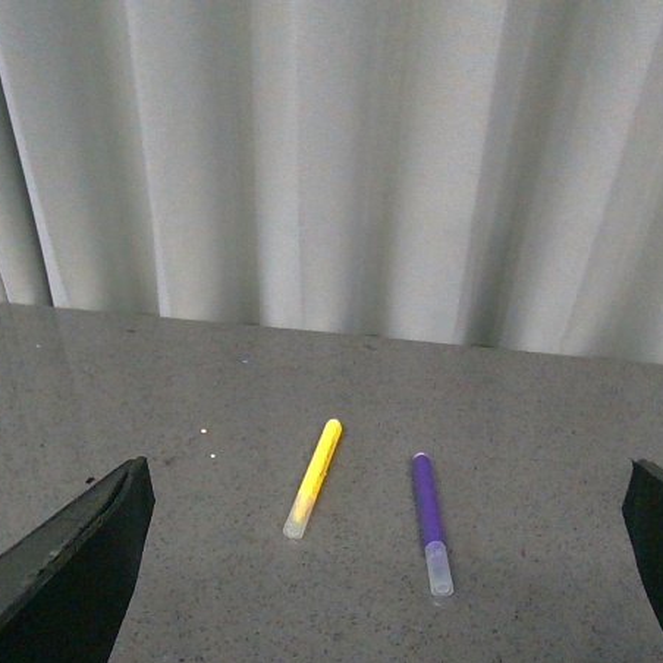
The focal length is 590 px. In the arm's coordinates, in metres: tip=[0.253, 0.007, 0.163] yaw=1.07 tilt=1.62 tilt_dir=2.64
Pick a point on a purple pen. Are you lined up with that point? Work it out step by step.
Purple pen: pixel (429, 517)
Going straight down, the gripper lands: below the picture
Gap right in the picture ≈ 0.075 m
Gap up in the picture ≈ 0.259 m
Picture right, in the arm's axes = (cos(yaw), sin(yaw)) = (cos(1.07), sin(1.07)) = (0.480, 0.877)
Picture up, in the arm's axes = (-sin(yaw), cos(yaw)) = (-0.877, 0.480)
Move = gap right * picture right + gap up * picture up = 0.075 * (0.480, 0.877) + 0.259 * (-0.877, 0.480) = (-0.191, 0.190) m
New position = tip + move = (0.253, 0.007) + (-0.191, 0.190) = (0.062, 0.197) m
Length of the move = sqrt((-0.191)^2 + 0.190^2) = 0.269 m
Lined up (within 0.02 m)? 0.269 >= 0.02, so no
